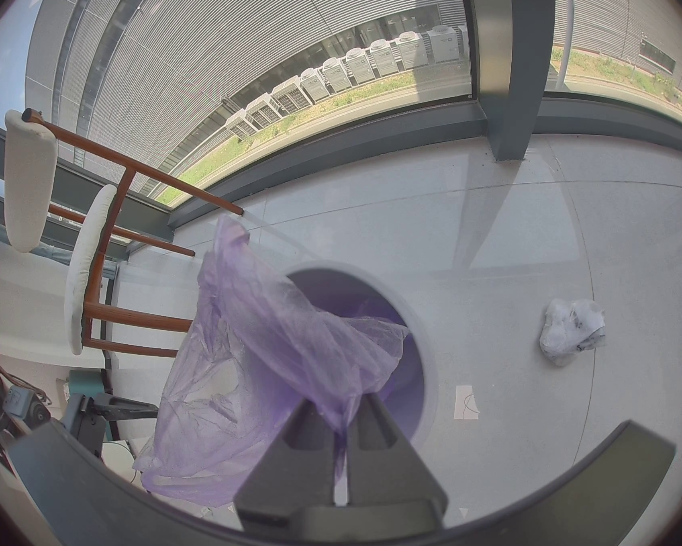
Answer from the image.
* **range to the point at <460, 274>:** 35.1 cm
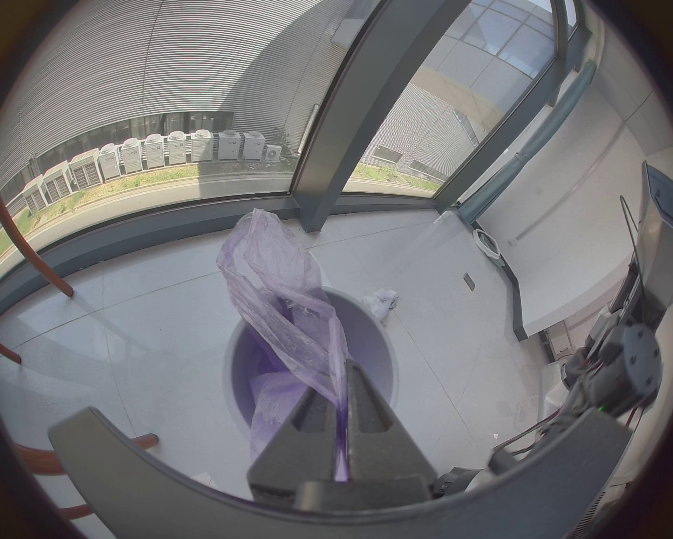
* **range to the point at <452, 183>:** 137.7 cm
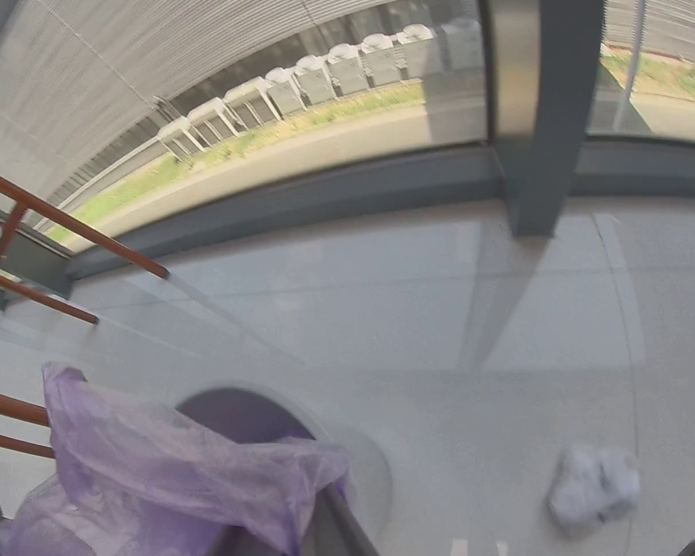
* **range to the point at <360, 172>:** 53.4 cm
